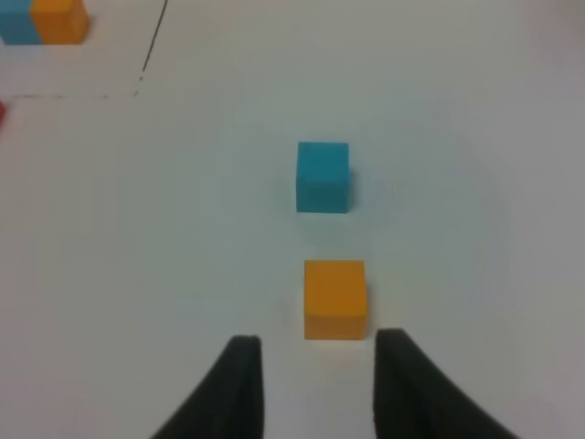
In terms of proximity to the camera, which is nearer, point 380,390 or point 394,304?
point 380,390

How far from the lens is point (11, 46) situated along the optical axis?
56.1 cm

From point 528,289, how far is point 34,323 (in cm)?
34.4

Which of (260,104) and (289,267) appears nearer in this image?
(289,267)

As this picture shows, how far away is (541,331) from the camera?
1.254ft

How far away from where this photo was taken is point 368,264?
41.2 cm

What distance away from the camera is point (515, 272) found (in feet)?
1.35

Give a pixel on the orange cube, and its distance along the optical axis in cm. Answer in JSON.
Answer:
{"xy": [335, 298], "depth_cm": 35.0}

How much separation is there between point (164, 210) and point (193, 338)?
114 millimetres

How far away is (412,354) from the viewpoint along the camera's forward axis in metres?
0.10

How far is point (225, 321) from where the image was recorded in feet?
1.25

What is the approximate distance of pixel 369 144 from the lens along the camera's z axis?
490mm

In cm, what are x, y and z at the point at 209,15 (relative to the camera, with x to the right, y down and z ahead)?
(-9.1, -22.1, 60.5)

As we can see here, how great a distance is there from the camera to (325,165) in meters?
0.41

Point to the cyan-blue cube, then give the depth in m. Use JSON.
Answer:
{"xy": [321, 176], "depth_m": 0.408}

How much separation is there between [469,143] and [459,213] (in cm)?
8.3

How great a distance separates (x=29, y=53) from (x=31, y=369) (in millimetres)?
339

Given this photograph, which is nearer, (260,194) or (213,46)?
(260,194)

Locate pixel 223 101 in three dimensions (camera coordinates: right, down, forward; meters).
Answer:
(-0.066, -0.110, 0.520)
